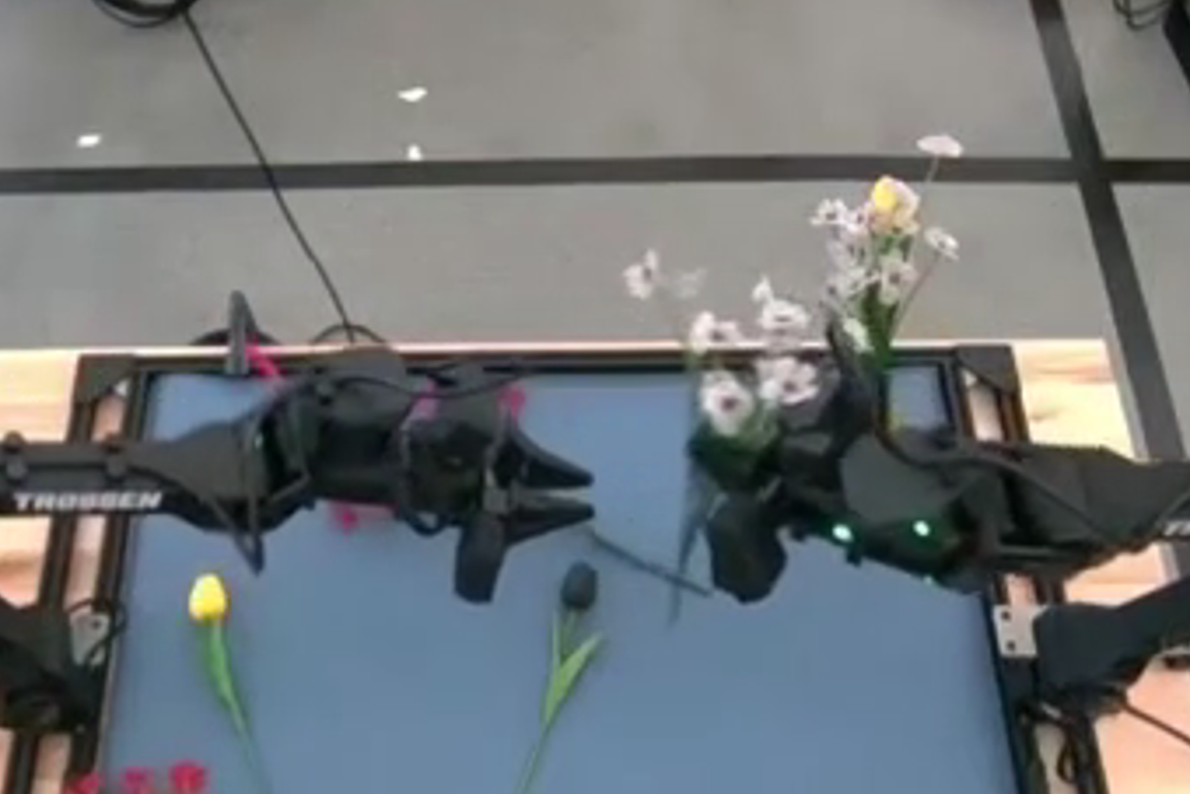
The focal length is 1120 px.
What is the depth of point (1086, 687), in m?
0.911
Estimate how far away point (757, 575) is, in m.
0.716
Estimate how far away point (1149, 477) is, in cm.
66.1
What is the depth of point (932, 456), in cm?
61.8
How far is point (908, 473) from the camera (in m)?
0.618
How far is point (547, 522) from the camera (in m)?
0.815
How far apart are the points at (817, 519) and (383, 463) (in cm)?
29.8
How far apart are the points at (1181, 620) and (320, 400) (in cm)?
65.4
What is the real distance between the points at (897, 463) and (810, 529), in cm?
12.0
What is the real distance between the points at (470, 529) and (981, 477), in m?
0.326
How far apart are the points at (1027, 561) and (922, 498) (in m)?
0.085
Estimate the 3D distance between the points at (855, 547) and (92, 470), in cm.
49.1
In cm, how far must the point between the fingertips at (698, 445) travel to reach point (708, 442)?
1.0
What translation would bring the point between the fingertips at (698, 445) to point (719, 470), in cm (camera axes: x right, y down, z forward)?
1.2, 1.9, -2.0
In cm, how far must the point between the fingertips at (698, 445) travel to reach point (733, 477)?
4.2
